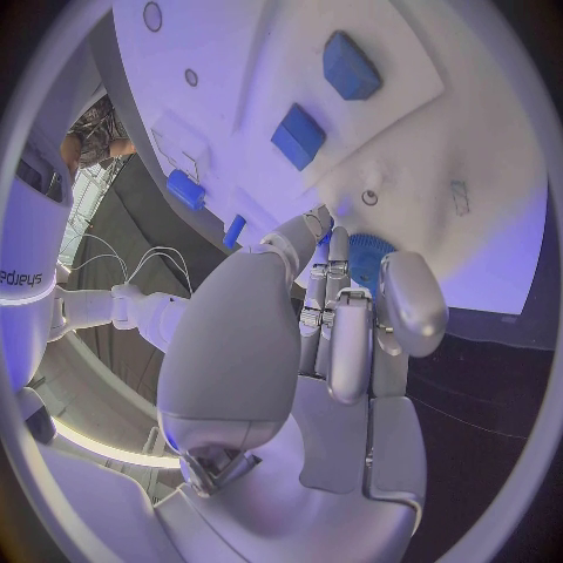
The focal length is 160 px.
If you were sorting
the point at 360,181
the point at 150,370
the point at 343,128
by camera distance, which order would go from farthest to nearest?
the point at 150,370 → the point at 360,181 → the point at 343,128

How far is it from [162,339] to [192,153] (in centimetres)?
28.9

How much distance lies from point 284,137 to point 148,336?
39.0 cm

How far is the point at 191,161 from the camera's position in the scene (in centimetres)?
12.8

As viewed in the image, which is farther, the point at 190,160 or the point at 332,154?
the point at 190,160

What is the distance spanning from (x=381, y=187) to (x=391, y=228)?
0.098 ft

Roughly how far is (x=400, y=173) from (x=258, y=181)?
118 mm

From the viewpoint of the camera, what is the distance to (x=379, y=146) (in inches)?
2.38

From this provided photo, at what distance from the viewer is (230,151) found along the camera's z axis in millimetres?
123

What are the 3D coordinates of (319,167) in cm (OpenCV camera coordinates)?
(2.2, -5.6, 8.6)

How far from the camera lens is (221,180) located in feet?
0.570

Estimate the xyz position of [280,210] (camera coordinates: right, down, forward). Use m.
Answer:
(-0.003, -0.060, 0.159)

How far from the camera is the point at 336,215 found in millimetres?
121

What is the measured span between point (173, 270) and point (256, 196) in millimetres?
1277

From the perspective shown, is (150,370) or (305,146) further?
(150,370)

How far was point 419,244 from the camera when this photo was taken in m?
0.089

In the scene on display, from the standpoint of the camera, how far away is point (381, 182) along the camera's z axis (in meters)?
0.075

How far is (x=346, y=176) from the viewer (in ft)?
0.287

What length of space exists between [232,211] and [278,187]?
0.109 meters

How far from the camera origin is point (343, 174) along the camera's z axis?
3.45 inches

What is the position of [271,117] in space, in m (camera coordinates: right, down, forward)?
(-0.007, -0.079, 0.076)

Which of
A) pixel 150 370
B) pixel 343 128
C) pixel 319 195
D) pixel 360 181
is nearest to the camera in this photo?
pixel 343 128

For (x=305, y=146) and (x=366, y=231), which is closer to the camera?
(x=305, y=146)
